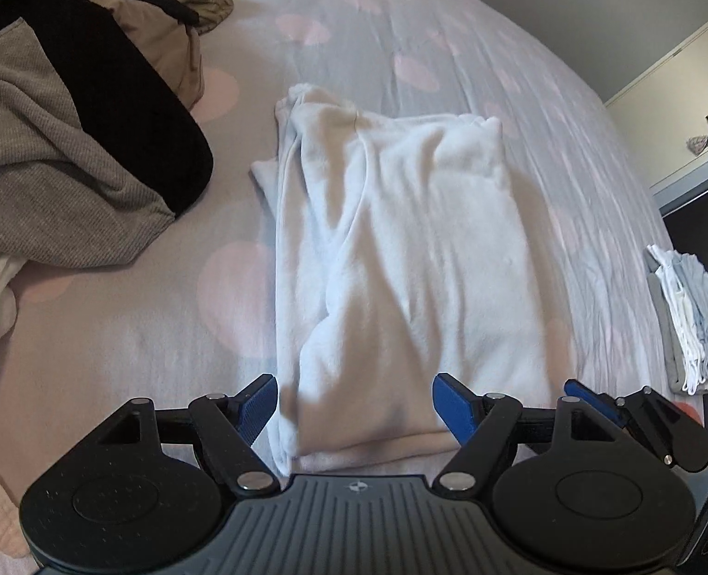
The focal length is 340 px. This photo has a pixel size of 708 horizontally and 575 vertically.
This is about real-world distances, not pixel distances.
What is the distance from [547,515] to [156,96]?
28.2cm

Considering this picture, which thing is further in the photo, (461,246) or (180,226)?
(461,246)

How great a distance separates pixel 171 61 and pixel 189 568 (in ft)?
1.03

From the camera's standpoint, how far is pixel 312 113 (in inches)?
8.94

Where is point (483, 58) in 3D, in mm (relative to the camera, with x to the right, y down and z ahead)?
(246, -441, 515)

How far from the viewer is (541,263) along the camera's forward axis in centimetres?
34.0

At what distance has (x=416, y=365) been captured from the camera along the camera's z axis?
0.649 feet

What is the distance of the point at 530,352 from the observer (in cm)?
22.7

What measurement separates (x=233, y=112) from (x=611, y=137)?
1.15 meters

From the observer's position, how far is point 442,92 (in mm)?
383

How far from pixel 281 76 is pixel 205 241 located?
0.19m

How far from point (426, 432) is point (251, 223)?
178 millimetres

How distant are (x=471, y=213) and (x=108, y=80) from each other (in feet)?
0.95

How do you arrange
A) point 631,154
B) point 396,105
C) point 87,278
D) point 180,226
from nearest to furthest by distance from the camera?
point 87,278, point 180,226, point 396,105, point 631,154

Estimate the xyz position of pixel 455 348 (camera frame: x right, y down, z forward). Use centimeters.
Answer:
(6.6, 3.9, 21.2)

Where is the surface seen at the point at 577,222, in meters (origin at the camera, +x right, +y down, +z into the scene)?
(0.328, -0.099, 0.422)

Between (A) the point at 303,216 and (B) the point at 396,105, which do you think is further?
(B) the point at 396,105

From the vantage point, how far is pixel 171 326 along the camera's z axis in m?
0.18

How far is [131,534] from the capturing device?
3.8 centimetres

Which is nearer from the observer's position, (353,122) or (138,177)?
(138,177)

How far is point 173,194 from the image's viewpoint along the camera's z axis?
19.0 cm

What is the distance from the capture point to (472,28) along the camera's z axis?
587 millimetres

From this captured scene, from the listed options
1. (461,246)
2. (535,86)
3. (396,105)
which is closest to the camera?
(461,246)
